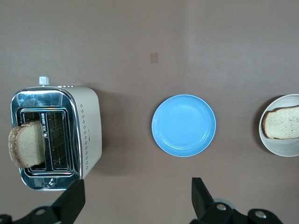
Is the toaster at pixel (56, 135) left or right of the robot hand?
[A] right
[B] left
B
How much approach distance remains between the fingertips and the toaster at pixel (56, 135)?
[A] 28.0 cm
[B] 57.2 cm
A
